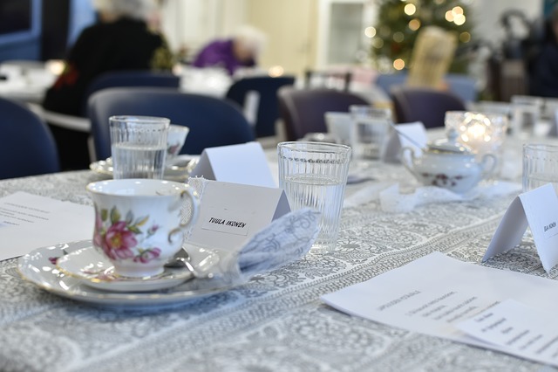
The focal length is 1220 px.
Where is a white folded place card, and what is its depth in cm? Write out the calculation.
Location: (235, 213)
Edge pixels: (192, 230), (285, 195)
Apparent span = √((285 − 192)² + (230 − 195)²) = 99 px
Actual span ≈ 9.1 cm
Distance = focal length × actual span ÷ apparent span = 1220 × 9.1 ÷ 99 = 112.1 cm
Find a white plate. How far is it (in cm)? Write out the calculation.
Location: (84, 292)
Edge pixels: (21, 273), (244, 282)
Apparent span = √((244 − 21)² + (282 − 273)²) = 223 px
Actual span ≈ 17.7 cm
Distance = focal length × actual span ÷ apparent span = 1220 × 17.7 ÷ 223 = 96.8 cm
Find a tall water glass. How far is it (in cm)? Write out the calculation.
Location: (316, 182)
Edge pixels: (304, 142), (333, 249)
Apparent span = √((333 − 304)² + (249 − 142)²) = 111 px
Actual span ≈ 10.6 cm
Distance = focal length × actual span ÷ apparent span = 1220 × 10.6 ÷ 111 = 116.5 cm
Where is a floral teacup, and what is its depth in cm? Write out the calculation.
Location: (141, 223)
Edge pixels: (93, 244), (196, 197)
Apparent span = √((196 − 93)² + (244 − 197)²) = 113 px
Actual span ≈ 8.9 cm
Distance = focal length × actual span ÷ apparent span = 1220 × 8.9 ÷ 113 = 96.1 cm
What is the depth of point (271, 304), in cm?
98.5
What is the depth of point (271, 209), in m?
1.107
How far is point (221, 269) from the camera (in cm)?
97.6
